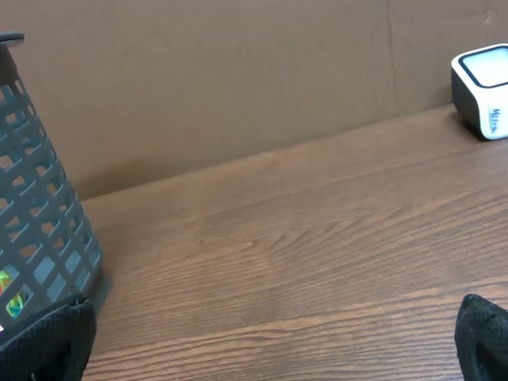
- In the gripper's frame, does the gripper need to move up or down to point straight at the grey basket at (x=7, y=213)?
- Down.
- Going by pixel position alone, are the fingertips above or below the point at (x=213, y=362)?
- Above.
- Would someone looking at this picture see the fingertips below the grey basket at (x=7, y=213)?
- Yes.
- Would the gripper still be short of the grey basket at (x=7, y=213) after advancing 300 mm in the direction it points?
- No.
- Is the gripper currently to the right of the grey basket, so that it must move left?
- Yes.
